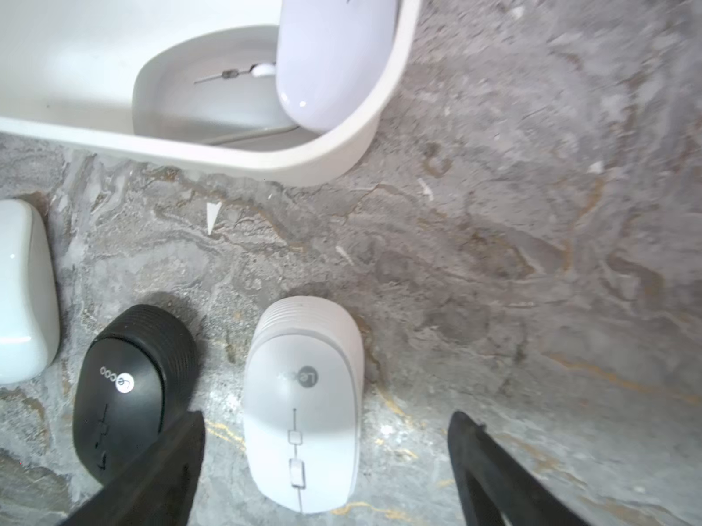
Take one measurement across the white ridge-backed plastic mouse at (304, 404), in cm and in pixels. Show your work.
Physical span ≈ 5.7 cm
Endpoints: (242, 401), (361, 408)
Span in pixels = √((361 - 242)² + (408 - 401)²) = 119 px
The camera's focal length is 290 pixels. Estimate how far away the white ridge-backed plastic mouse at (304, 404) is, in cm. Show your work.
Distance from the camera = focal length × physical span / span in pixels = 290 × 5.7 / 119 = 13.9 cm
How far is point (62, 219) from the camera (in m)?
0.201
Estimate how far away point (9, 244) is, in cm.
17.6
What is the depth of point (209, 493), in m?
0.170
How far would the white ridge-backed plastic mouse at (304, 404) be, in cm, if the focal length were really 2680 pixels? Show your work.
Distance from the camera = focal length × physical span / span in pixels = 2680 × 5.7 / 119 = 128.4 cm
